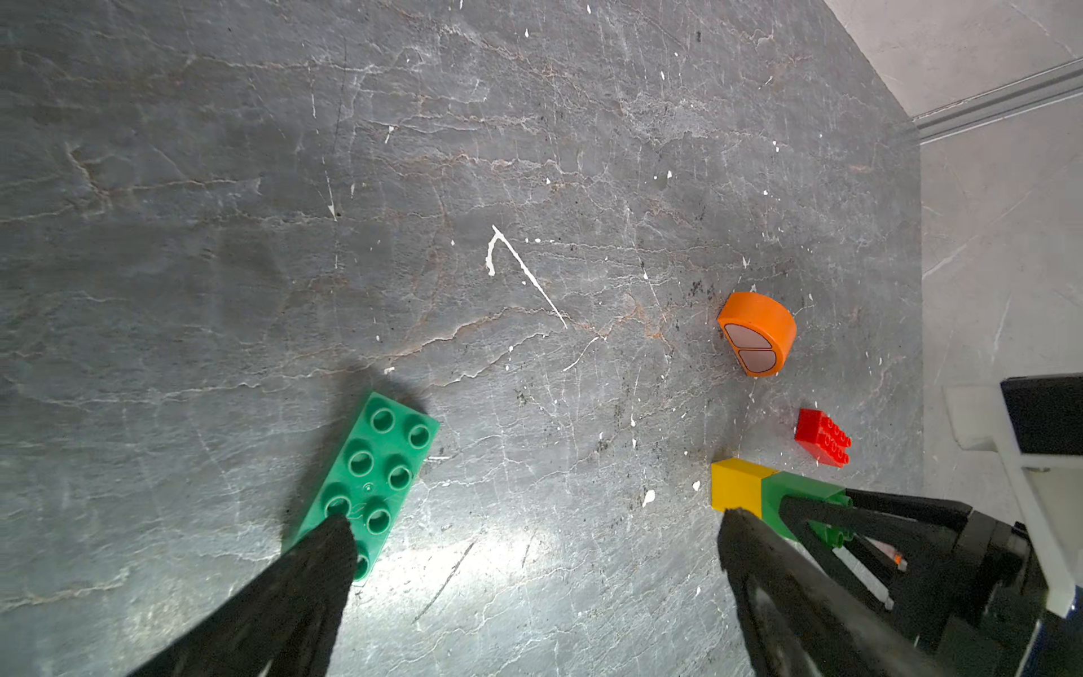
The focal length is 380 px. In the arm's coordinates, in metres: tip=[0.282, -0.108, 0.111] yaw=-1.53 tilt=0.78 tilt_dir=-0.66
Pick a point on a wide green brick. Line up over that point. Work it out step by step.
Wide green brick: at (371, 480)
Going straight down, the gripper lands at: (427, 458)
Error right in the picture ~ -0.027 m
Error up in the picture ~ -0.002 m
Picture right, in the arm's axes = (cos(yaw), sin(yaw)) = (cos(-1.53), sin(-1.53)) = (0.041, -0.999)
Picture up, in the arm's axes = (-sin(yaw), cos(yaw)) = (0.999, 0.041)
Move = error right * picture right + error up * picture up = -0.027 * (0.041, -0.999) + (-0.002) * (0.999, 0.041) = (-0.003, 0.027) m
Goal = tip + move = (0.282, -0.108) + (-0.003, 0.027) = (0.279, -0.081) m
Length of the move = sqrt((-0.003)**2 + 0.027**2) = 0.027 m
Already lined up (within 0.02 m)? 0.027 >= 0.02, so no
